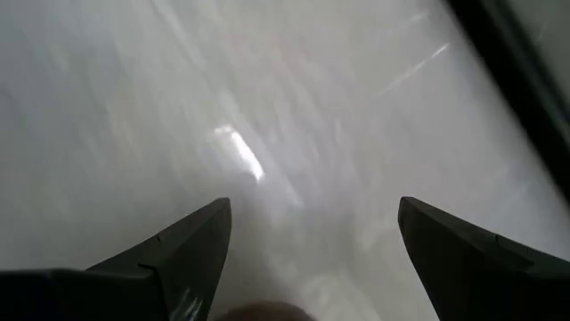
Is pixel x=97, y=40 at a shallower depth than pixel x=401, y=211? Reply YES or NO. NO
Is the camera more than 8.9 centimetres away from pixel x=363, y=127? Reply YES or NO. YES
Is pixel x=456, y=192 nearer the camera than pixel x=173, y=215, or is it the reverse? Pixel x=173, y=215
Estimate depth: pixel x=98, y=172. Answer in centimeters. 13.3 centimetres
